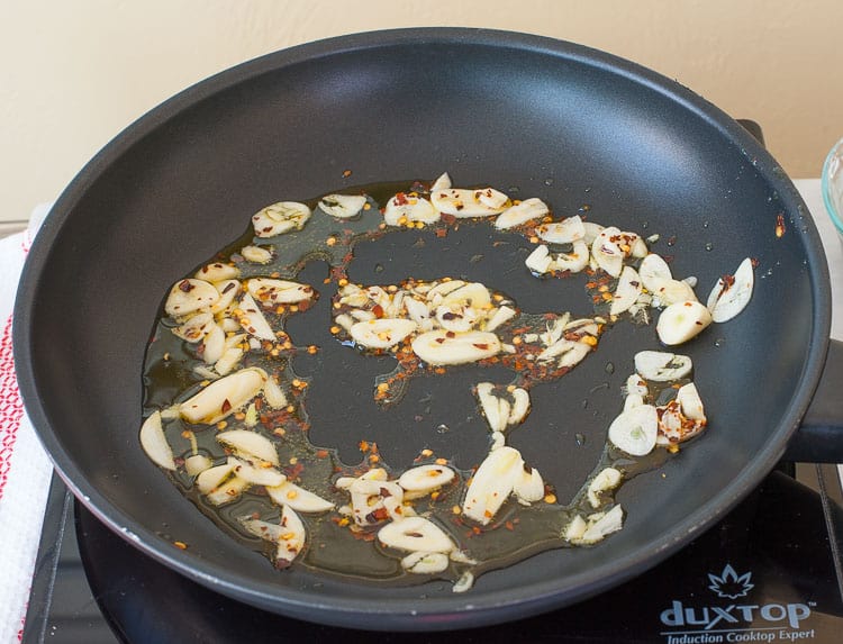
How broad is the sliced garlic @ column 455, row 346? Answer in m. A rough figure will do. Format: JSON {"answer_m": 0.01}
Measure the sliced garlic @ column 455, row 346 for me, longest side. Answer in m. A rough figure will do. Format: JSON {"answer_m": 0.03}
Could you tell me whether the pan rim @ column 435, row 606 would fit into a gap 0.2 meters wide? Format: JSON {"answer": false}
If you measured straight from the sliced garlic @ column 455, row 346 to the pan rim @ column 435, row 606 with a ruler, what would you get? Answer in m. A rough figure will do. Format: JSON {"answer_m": 0.14}
